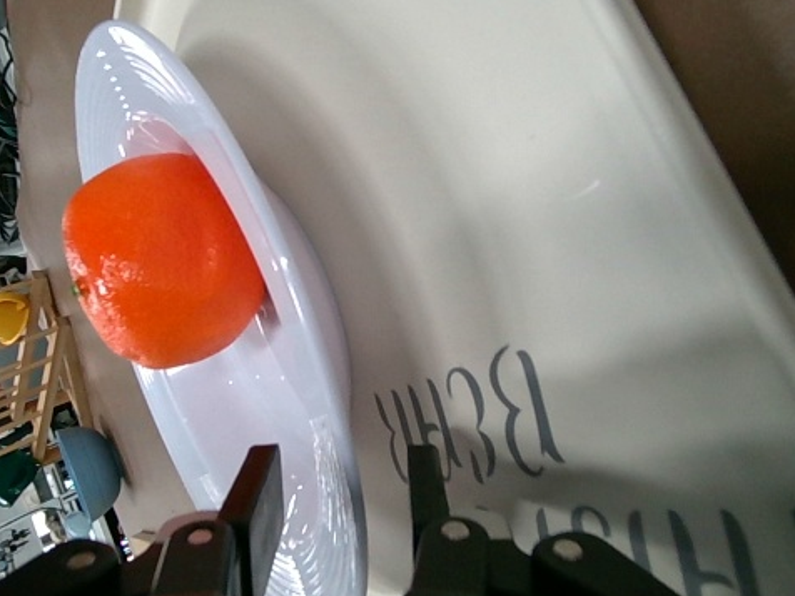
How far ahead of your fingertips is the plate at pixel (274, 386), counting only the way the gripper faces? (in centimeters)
9.8 centimeters forward.
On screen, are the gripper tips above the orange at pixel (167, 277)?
No.
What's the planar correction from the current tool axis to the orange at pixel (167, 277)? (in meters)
Move 0.057 meters to the left and 0.044 meters up.
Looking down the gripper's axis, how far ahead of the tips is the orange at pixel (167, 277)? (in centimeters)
The orange at pixel (167, 277) is 4.6 centimeters ahead.
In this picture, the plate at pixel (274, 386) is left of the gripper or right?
Pretty sure it's left.
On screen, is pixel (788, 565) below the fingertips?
Yes.
